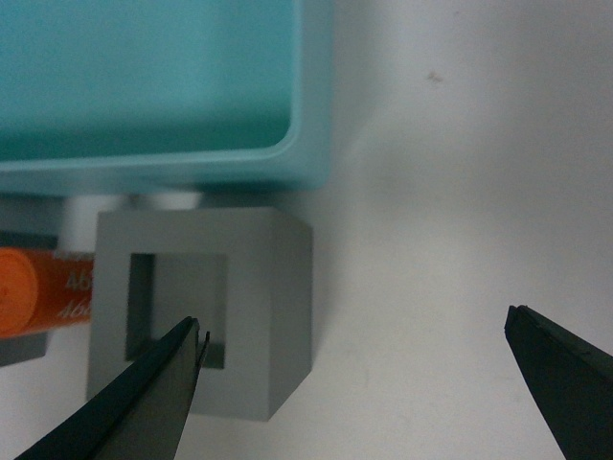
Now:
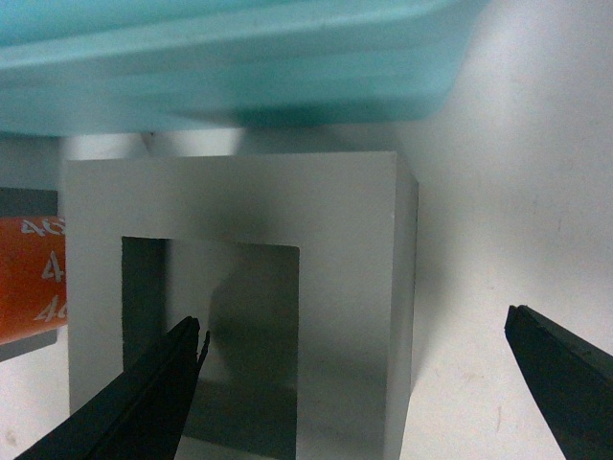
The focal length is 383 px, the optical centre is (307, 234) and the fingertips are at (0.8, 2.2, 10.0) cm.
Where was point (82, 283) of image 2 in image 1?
[104, 281]
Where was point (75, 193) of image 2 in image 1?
[102, 229]
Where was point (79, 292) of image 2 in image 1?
[101, 287]
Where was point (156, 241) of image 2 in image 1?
[149, 255]
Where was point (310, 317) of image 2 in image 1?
[233, 297]
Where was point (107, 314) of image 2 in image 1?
[118, 299]
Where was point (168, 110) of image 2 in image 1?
[153, 183]
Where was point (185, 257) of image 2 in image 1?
[164, 263]
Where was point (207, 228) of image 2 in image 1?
[178, 247]
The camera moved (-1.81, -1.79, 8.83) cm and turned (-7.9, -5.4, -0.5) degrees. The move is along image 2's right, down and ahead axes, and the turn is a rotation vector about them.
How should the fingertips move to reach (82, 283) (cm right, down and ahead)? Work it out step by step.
In image 1: (104, 281)
Lens distortion: small
Without the rotation = (104, 281) rotated by (7.9, 5.4, 0.5) degrees = (149, 226)
Disparity in x = 149 - 82 = 67 px
Pixels from centre = 149 - 307 = -158 px
Depth = (focal length * move right - pixels from centre * move ahead) / disparity = (383 * (-1.81) - (-158) * 8.83) / 67 = (-693.23 - (-1395.14)) / 67 = 701.91 / 67 = 10.5 cm
Right of the camera = (x - centre x) * depth / focal length = (82 - 307) * 10.5 / 383 = -6.2 cm
Down from the camera = (y - centre y) * depth / focal length = (283 - 234) * 10.5 / 383 = 1.3 cm
From the fingertips = (right, down, depth) - fingertips = (-6.2, 1.3, 10.5) - (0.8, 2.2, 10.0) = (-7.0, -0.9, 0.5) cm
Would the fingertips close on that exact spot? no
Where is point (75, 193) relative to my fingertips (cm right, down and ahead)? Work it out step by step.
In image 1: (102, 229)
Lens distortion: small
Without the rotation = (102, 229) rotated by (7.9, 5.4, 0.5) degrees = (145, 176)
Disparity in x = 145 - 75 = 70 px
Pixels from centre = 145 - 307 = -162 px
Depth = (focal length * move right - pixels from centre * move ahead) / disparity = (383 * (-1.81) - (-162) * 8.83) / 70 = (-693.23 - (-1430.46)) / 70 = 737.23 / 70 = 10.5 cm
Right of the camera = (x - centre x) * depth / focal length = (75 - 307) * 10.5 / 383 = -6.4 cm
Down from the camera = (y - centre y) * depth / focal length = (193 - 234) * 10.5 / 383 = -1.1 cm
From the fingertips = (right, down, depth) - fingertips = (-6.4, -1.1, 10.5) - (0.8, 2.2, 10.0) = (-7.2, -3.3, 0.5) cm
Would the fingertips close on that exact spot? no
